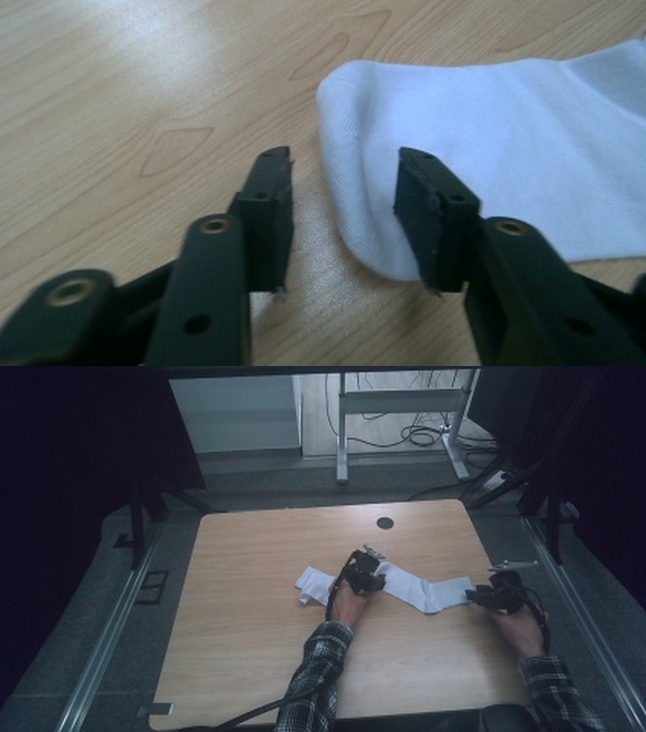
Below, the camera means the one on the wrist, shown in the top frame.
Which is the more distant of the sock at (489, 145) and the spot at (465, 271)? -> The sock at (489, 145)
What's the range from the camera to the spot at (98, 48) in mm? A rough figure will do. Spell it out. -> One hundred forty-eight millimetres
Distance of the spot at (122, 236) from the lens in mm? A rough figure will do. Spell it out. -> One hundred eleven millimetres
depth of the spot at (138, 216)
Give it in mm. A rough figure will do. Spell it out. -> One hundred fourteen millimetres
